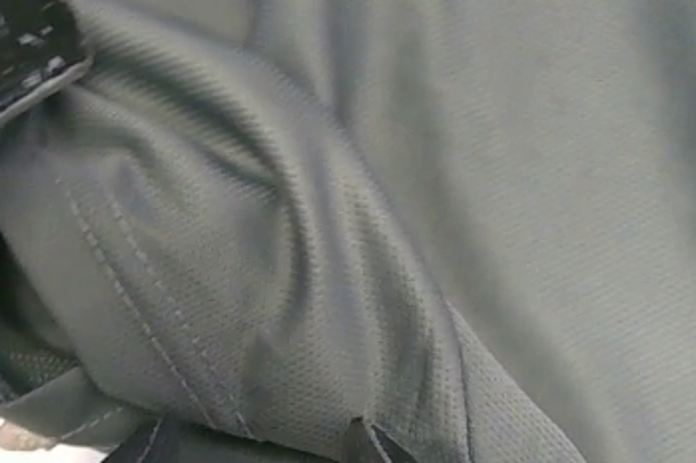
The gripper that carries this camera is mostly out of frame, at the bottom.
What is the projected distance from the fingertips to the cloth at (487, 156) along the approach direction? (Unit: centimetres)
roughly 5.2cm
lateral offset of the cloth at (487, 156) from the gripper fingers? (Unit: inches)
1.8in to the right
